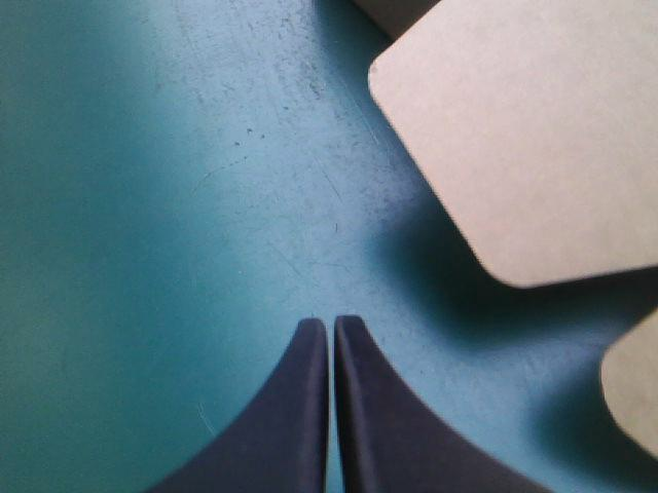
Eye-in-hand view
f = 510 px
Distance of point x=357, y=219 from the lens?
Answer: That's 288 mm.
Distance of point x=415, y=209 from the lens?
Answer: That's 291 mm.
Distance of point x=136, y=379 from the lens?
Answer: That's 242 mm.
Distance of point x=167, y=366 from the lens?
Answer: That's 245 mm.
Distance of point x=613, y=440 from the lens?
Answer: That's 223 mm.
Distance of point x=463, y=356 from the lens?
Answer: That's 244 mm.
